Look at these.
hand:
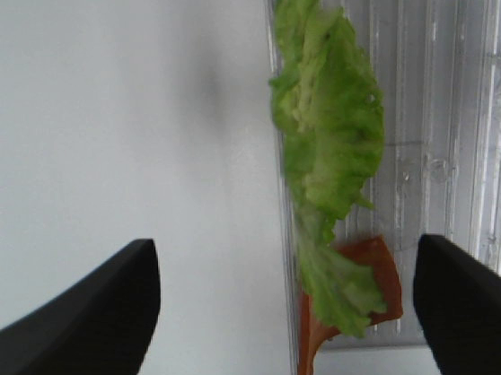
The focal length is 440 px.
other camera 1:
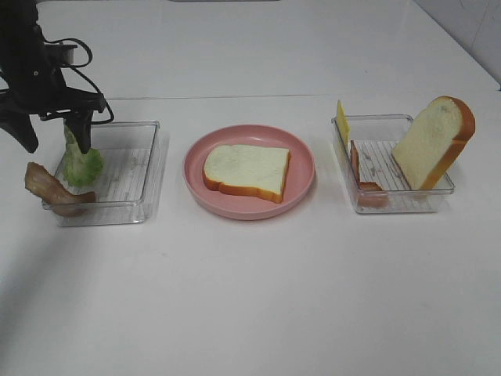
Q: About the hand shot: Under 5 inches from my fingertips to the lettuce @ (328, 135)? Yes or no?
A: yes
